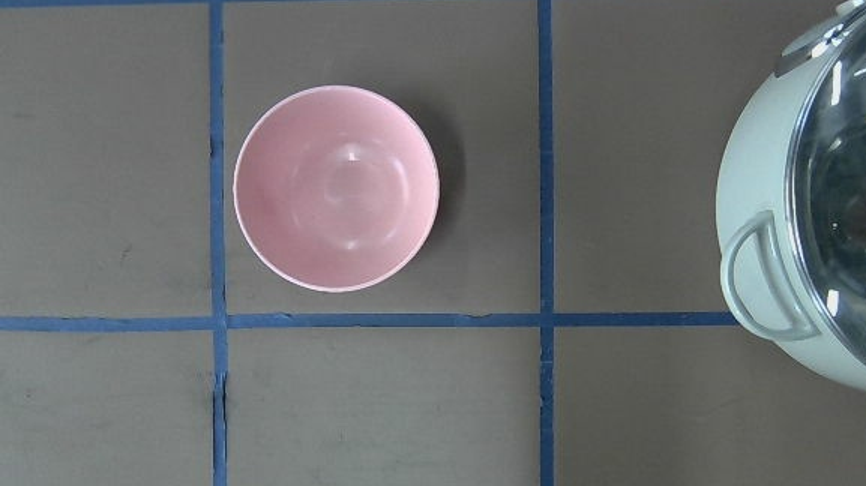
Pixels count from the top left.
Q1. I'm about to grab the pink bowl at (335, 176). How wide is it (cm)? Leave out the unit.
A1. 13.4

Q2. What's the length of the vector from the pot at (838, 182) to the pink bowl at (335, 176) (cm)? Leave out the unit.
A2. 34.2

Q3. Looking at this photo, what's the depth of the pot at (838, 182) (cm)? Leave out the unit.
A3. 45.0

